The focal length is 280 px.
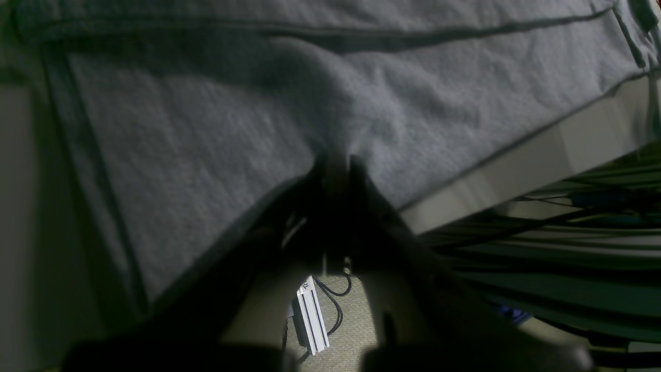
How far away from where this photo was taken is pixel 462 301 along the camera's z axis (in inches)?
2.24

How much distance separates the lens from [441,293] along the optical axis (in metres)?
0.06

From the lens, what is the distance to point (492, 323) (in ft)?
0.17
